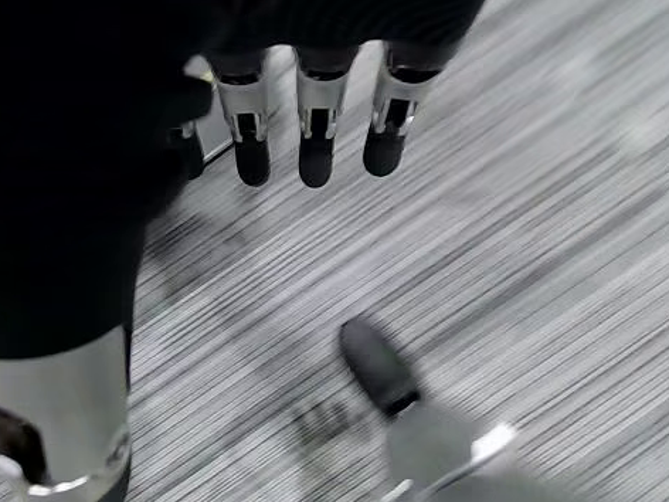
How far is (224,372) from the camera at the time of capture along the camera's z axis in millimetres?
496

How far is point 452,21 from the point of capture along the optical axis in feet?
0.221

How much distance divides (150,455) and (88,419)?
1.598ft

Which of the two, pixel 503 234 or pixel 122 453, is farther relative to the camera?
pixel 503 234

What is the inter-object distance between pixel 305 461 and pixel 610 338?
35.3 centimetres

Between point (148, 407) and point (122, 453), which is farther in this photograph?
point (148, 407)

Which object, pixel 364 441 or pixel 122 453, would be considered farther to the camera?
pixel 364 441

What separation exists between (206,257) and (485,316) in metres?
0.328

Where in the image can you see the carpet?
[557, 207]

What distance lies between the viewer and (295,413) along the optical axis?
48.5 centimetres

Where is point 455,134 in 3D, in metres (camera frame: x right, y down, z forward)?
(0.142, -0.138, 0.568)

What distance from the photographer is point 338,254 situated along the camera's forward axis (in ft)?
1.738

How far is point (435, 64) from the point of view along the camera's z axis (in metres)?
0.080

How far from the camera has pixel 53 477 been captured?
69mm

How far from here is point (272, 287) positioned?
0.520 metres

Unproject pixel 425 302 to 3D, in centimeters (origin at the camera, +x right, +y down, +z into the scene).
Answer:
(10.2, 5.9, 51.8)

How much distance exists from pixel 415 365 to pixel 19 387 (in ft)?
1.528

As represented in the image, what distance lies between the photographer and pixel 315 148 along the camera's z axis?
153mm
